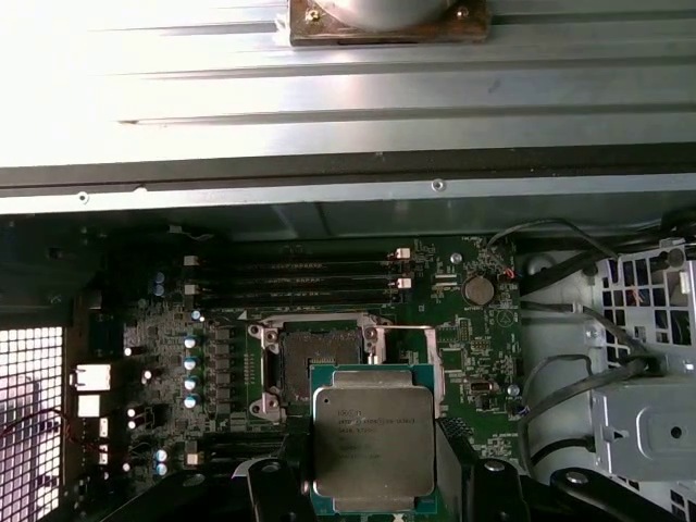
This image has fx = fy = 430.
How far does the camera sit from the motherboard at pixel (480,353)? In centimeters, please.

Somewhere near 30.4 cm.

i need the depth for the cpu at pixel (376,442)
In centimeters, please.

Estimated at 15.0 cm.

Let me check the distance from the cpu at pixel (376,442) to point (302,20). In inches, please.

Around 12.6 in, point to point.

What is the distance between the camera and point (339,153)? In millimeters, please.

I'd estimate 165 mm.

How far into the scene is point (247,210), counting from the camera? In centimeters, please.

Estimated at 23.0 cm.

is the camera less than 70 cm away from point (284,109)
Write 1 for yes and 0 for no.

1

